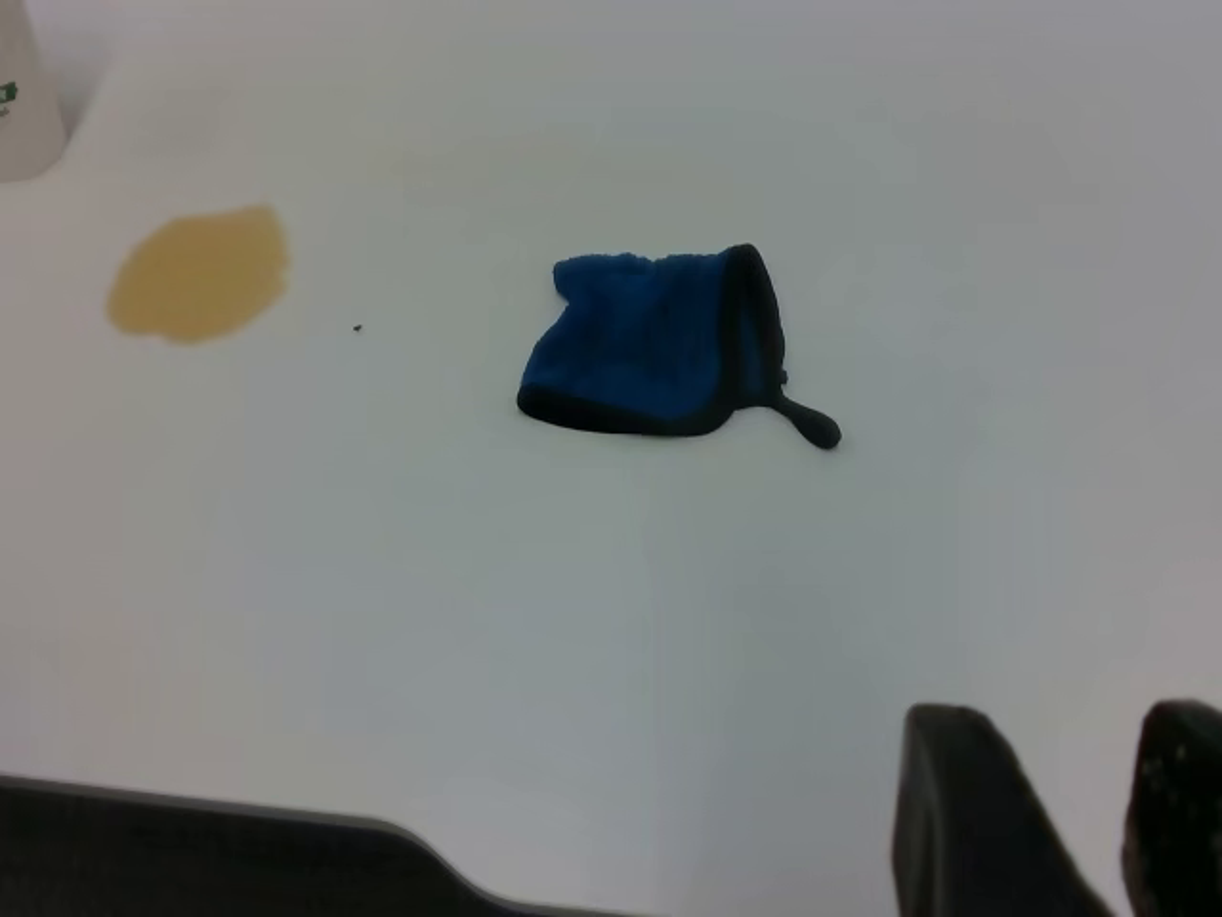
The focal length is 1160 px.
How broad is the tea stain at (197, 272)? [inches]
3.6
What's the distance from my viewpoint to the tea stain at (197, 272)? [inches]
24.1
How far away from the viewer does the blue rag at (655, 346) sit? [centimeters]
58.0
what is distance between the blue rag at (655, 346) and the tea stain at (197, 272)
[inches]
9.6
